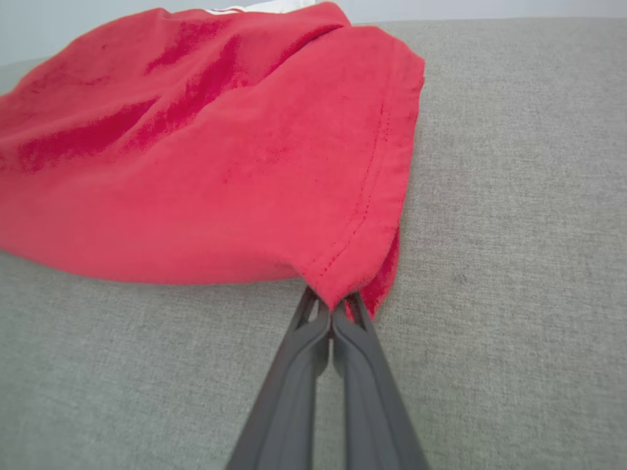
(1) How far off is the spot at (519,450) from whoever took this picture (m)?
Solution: Roughly 0.104 m from the viewpoint.
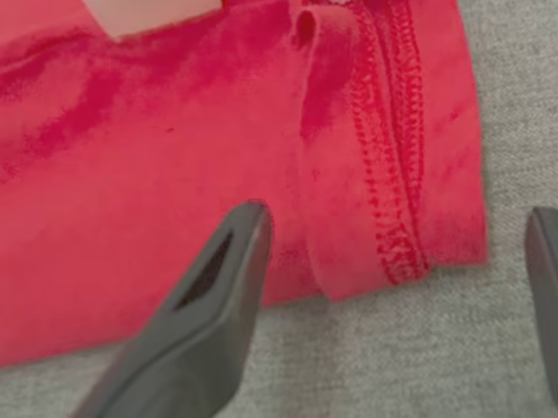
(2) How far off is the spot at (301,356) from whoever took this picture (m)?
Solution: Roughly 0.120 m from the viewpoint.
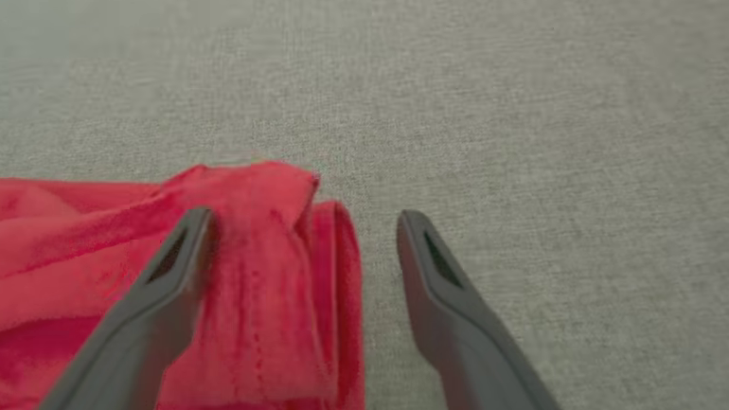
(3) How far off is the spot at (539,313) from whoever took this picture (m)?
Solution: Roughly 0.138 m from the viewpoint.
